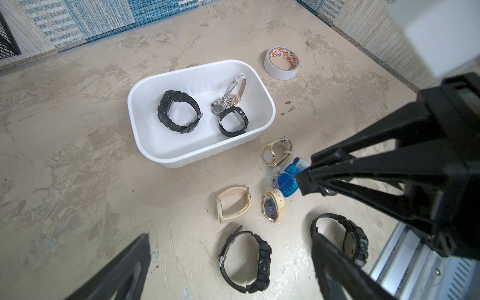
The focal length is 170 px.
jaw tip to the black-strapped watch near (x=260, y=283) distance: 17.1 cm
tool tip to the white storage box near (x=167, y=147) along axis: 21.9 cm
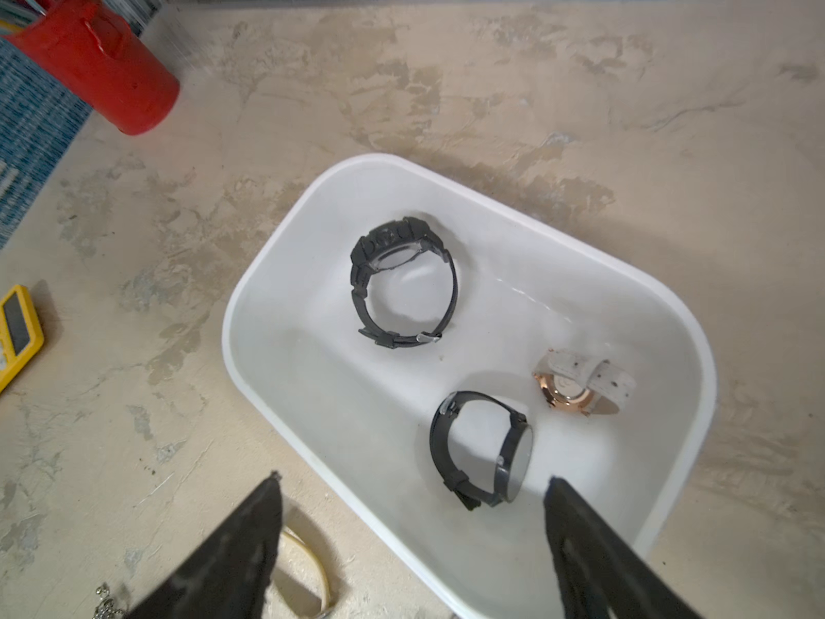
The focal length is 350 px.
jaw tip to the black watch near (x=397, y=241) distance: 16.3 cm
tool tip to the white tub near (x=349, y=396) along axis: 13.6 cm
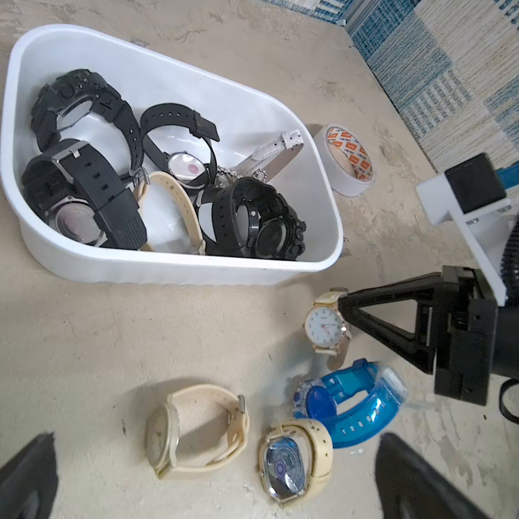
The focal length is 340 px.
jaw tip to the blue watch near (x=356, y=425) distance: 14.9 cm
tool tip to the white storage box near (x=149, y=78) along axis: 23.4 cm
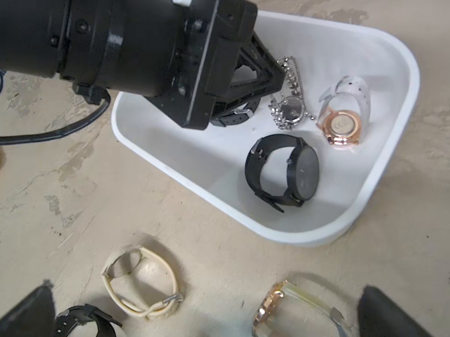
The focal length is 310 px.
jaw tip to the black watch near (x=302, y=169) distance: 16.5 cm
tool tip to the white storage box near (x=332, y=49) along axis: 20.7 cm
